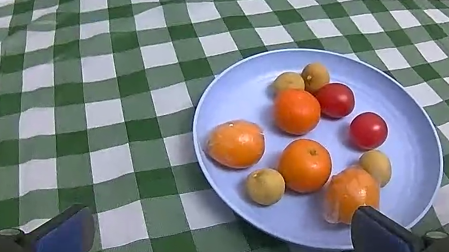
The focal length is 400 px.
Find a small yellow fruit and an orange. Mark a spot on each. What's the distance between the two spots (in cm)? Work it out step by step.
Small yellow fruit: pixel (264, 184), depth ~ 26.1 cm
Orange: pixel (305, 162), depth ~ 26.6 cm
Offset in the image plane ~ 3.2 cm
Depth offset = 26.6 - 26.1 = 0.5 cm
Total distance = sqrt(offset in the image plane**2 + depth offset**2) = sqrt(3.2**2 + 0.5**2) = 3.2 cm
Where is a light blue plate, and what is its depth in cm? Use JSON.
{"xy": [240, 92], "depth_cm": 33.6}
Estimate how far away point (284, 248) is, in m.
0.246
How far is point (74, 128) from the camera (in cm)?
31.7
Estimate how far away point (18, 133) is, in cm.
30.5
